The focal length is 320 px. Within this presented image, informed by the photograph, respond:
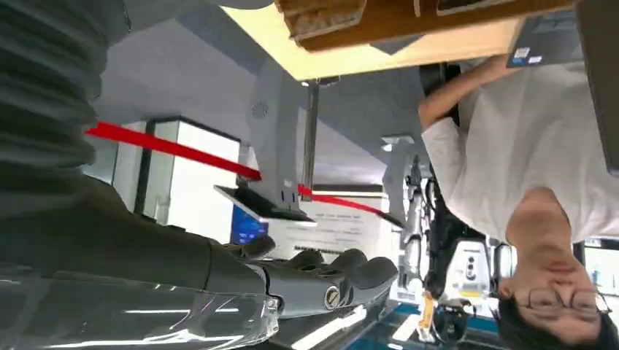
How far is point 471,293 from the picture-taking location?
1.805 metres

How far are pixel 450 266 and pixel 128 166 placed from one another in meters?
3.398

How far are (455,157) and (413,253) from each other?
1.167m

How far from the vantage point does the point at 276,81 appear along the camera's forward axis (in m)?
1.496

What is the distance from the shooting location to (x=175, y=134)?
3.234m

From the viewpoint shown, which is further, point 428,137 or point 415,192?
point 415,192

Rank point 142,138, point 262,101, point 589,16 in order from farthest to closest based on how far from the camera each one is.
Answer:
point 262,101
point 142,138
point 589,16

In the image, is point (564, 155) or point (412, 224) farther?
point (412, 224)

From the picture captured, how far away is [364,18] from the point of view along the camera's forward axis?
0.834ft

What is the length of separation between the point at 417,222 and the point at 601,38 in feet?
5.851

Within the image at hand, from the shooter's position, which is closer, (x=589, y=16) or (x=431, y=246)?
(x=589, y=16)

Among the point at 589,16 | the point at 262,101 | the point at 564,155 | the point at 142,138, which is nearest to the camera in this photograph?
the point at 589,16

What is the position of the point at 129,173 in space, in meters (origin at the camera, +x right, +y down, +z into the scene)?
(-2.019, -0.051, 3.529)

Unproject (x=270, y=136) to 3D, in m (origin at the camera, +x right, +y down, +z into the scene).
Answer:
(-0.179, -0.189, 1.461)

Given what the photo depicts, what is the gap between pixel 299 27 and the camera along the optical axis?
24.2cm

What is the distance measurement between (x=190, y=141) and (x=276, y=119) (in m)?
2.190

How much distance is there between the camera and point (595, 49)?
0.728ft

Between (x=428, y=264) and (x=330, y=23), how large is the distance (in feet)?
6.512

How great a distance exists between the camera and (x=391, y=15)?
0.796 feet

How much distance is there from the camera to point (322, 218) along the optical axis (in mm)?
8085

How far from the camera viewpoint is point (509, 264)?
1.947 meters

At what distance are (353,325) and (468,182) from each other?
4.742 m

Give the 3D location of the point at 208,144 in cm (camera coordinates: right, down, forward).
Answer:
(-114.1, -38.2, 357.0)
